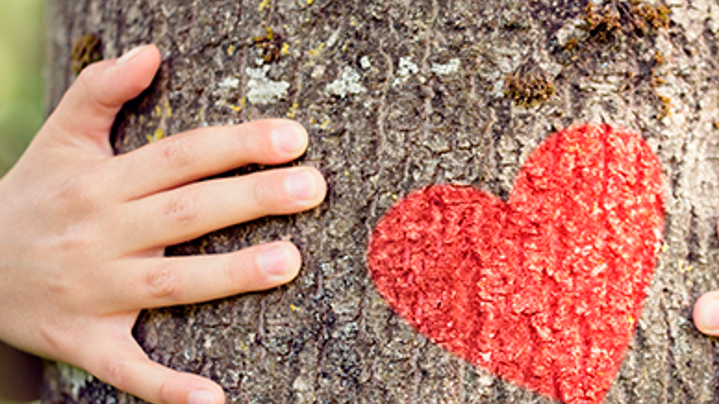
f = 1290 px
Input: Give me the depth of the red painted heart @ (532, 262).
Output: 54.8 centimetres
